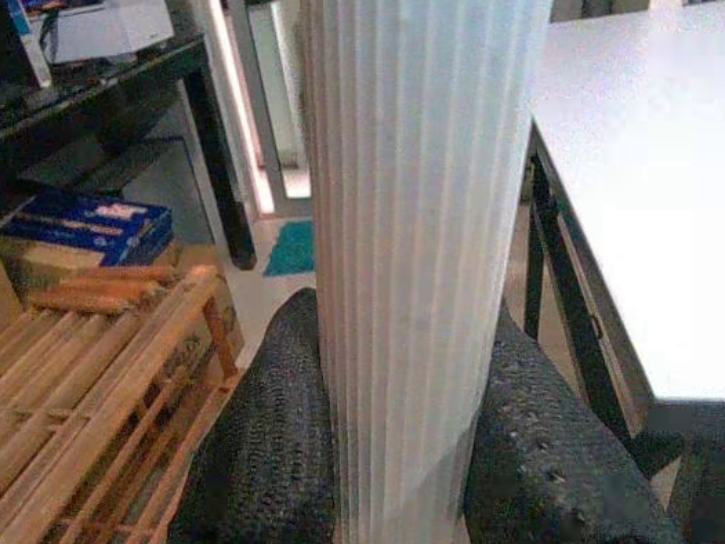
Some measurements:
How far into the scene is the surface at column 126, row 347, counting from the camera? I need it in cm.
69.8 centimeters
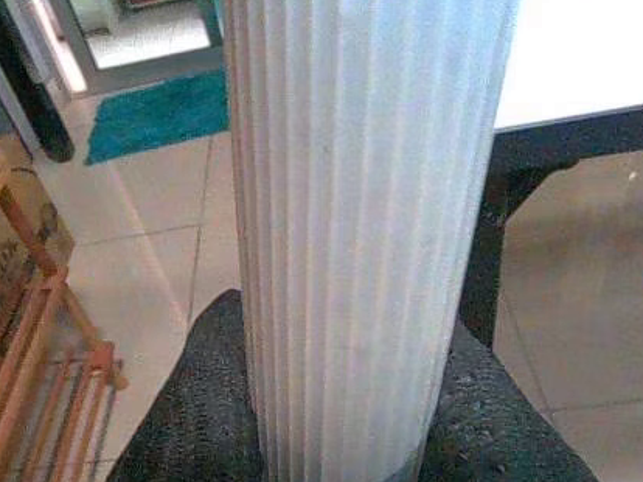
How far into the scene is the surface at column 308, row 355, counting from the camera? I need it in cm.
6.0 centimeters
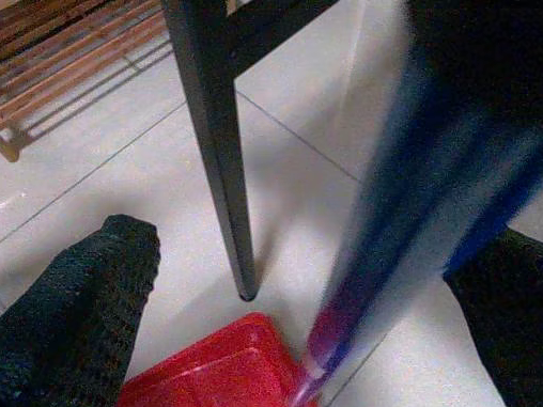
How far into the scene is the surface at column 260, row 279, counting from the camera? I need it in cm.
64.5 centimeters
